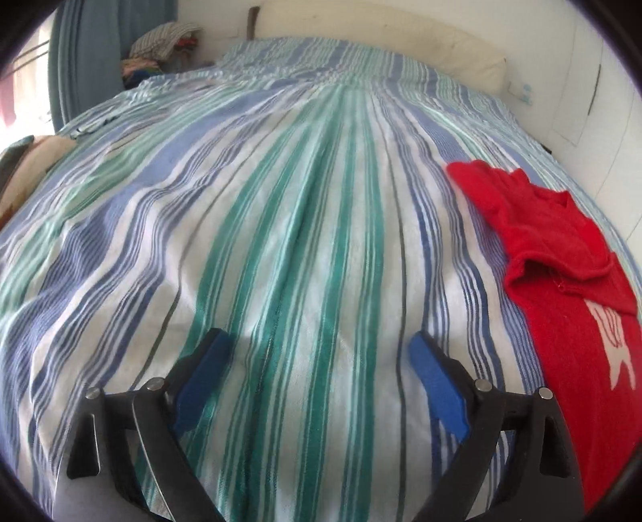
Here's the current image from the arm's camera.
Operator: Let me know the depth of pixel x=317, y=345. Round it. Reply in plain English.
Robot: Pixel x=317, y=345 is at a depth of 10 centimeters.
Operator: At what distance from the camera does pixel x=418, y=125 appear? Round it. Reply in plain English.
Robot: From the look of it, pixel x=418, y=125 is 33 centimeters from the camera.
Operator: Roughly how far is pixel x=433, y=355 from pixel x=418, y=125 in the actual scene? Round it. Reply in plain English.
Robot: Measured point to point, pixel x=433, y=355 and pixel x=418, y=125 are 37 centimeters apart.
